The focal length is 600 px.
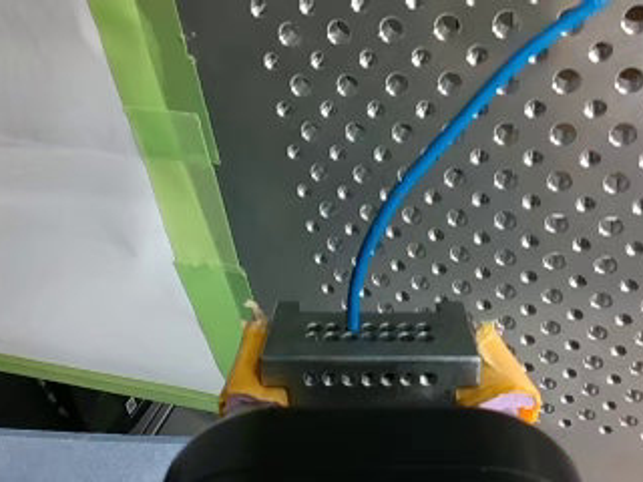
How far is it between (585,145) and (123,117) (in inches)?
8.08

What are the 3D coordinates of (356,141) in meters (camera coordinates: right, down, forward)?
(0.015, -0.041, 0.253)

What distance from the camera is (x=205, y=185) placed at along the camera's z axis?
11.76 inches

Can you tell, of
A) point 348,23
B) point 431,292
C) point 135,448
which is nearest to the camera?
point 348,23

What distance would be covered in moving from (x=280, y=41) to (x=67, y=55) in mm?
109

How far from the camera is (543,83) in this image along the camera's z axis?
210 mm

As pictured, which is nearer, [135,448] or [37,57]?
[37,57]

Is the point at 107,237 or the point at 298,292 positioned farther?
the point at 107,237

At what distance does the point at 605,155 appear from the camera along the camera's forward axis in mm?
218

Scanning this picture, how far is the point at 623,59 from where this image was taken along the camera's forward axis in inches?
7.70

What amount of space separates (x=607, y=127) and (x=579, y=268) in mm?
66

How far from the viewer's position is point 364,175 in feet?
0.87

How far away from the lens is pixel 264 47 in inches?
9.48

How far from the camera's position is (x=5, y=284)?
0.44m

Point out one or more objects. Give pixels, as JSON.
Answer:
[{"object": "blue cable", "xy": [433, 151]}]

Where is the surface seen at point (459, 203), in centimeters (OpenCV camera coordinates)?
(5.8, -1.6, 25.3)

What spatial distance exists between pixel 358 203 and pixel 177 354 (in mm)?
201

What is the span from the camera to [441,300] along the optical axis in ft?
0.97
